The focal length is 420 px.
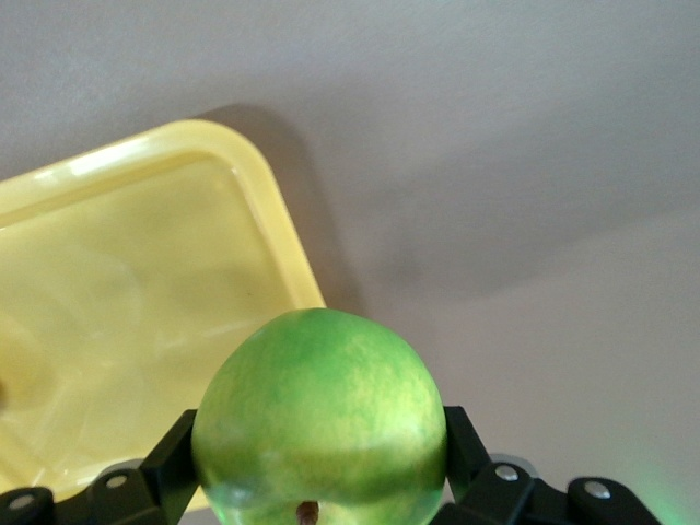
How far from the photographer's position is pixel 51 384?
29.3 cm

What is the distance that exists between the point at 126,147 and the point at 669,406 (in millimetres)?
411

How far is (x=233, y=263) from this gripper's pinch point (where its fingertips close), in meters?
0.12

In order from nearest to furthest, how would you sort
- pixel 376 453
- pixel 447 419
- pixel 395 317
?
pixel 376 453, pixel 447 419, pixel 395 317

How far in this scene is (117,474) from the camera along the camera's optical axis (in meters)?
0.11

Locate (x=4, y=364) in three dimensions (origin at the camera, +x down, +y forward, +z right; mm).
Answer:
(68, 283, -235)

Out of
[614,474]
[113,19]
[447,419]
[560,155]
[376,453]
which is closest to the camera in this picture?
[376,453]

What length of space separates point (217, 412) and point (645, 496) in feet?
1.40

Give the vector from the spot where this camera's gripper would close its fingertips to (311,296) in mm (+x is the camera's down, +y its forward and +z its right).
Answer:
(-42, 69, -12)

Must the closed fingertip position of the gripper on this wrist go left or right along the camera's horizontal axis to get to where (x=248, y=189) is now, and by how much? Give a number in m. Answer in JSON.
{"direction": "left", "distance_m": 0.040}

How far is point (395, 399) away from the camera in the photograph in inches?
4.73

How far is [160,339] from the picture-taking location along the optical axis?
0.28 meters

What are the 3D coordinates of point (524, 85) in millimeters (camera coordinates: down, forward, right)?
(-92, 216, 88)

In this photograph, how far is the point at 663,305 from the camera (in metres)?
0.28

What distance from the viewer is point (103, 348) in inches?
11.00

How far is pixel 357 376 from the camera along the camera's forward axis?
0.12 m

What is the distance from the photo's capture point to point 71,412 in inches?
12.03

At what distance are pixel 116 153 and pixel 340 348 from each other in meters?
0.15

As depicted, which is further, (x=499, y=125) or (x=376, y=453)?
(x=499, y=125)

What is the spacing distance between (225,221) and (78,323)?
125 mm

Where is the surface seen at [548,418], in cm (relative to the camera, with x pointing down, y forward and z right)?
(12.0, 32.7, 15.3)

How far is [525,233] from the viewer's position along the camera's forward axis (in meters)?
0.25

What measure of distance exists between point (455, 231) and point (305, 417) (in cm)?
17.0

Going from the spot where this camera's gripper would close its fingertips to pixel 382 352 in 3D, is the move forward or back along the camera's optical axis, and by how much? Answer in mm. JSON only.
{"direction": "back", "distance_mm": 33}

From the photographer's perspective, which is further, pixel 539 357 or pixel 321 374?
pixel 539 357

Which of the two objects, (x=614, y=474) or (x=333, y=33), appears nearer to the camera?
(x=333, y=33)

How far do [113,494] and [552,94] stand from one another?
0.25m
